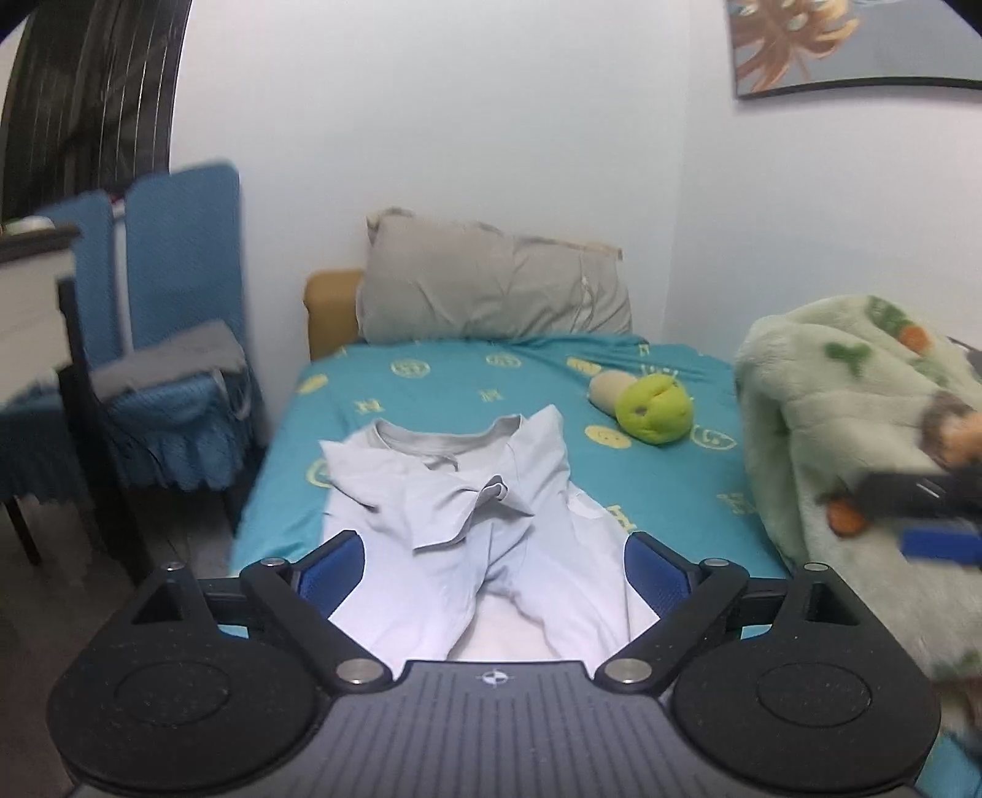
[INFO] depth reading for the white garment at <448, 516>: 389 mm
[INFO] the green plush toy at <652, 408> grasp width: 96 mm
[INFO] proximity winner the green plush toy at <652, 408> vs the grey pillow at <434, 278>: the green plush toy
